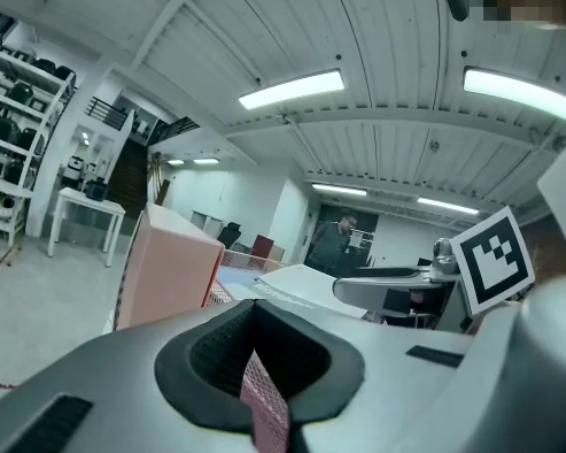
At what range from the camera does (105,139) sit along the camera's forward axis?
3.66 metres

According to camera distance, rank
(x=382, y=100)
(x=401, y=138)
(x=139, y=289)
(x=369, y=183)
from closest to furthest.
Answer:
(x=139, y=289) < (x=382, y=100) < (x=401, y=138) < (x=369, y=183)

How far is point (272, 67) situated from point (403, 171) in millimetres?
2752

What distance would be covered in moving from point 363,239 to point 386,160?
2.50 m

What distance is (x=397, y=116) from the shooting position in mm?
1585

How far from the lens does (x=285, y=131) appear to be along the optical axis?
2760 millimetres

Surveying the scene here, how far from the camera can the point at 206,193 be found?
447.7 cm

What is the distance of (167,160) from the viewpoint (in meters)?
4.40

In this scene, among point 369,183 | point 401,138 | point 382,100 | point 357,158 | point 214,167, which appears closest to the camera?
point 382,100

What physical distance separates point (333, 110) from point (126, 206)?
481.8cm

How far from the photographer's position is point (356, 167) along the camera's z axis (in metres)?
3.26

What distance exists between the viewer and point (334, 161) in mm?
3329

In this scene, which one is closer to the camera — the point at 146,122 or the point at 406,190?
the point at 406,190

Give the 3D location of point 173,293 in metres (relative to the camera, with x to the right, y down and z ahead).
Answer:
(-0.083, 0.055, 0.115)

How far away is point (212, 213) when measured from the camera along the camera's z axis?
4249 mm

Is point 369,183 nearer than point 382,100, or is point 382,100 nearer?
point 382,100

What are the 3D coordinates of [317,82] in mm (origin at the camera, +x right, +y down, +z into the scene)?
(347, -1239, 1240)

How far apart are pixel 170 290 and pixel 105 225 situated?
4121 mm

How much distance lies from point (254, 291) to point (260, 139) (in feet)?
11.59

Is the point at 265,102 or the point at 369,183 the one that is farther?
the point at 369,183

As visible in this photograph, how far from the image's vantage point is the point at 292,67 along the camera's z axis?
1.47 metres

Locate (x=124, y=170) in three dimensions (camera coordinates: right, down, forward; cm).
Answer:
(-415.7, -145.7, 329.3)

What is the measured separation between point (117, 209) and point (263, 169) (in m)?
3.09
